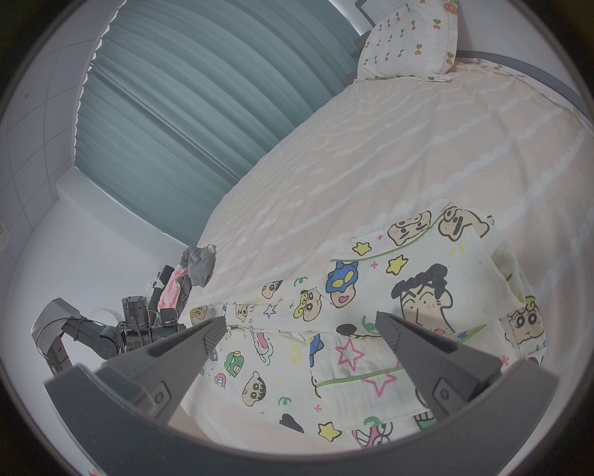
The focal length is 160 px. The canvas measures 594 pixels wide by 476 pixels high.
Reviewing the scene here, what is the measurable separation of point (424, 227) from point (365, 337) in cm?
11.7

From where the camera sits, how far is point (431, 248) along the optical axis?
0.349 feet

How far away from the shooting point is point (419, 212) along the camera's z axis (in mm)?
158

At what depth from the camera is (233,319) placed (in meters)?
0.27

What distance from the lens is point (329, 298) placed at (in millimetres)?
164

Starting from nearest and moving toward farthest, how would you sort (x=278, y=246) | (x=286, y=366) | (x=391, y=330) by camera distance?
(x=391, y=330) < (x=286, y=366) < (x=278, y=246)

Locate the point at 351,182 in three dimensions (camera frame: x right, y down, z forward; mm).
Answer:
(98, -99, 270)

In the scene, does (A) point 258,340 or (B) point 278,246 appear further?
(B) point 278,246

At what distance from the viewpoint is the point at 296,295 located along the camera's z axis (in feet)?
0.73

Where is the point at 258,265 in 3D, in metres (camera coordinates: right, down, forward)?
(-0.084, 0.059, 0.339)

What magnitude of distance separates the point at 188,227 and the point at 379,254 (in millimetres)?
2536

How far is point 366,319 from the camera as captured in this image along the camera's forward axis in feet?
0.40

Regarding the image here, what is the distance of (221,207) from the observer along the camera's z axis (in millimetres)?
1225

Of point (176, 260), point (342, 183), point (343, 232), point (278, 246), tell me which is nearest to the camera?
point (343, 232)

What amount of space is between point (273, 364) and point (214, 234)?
846 millimetres

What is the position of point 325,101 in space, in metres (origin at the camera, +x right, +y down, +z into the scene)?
(0.238, -1.117, 1.051)

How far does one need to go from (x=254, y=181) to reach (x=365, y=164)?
702 mm

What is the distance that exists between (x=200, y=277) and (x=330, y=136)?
0.66m

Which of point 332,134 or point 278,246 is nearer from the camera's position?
point 278,246

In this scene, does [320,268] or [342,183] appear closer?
[320,268]

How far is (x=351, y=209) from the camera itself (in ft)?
0.78

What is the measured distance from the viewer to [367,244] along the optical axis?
0.594 ft

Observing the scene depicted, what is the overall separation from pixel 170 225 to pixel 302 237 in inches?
100.54
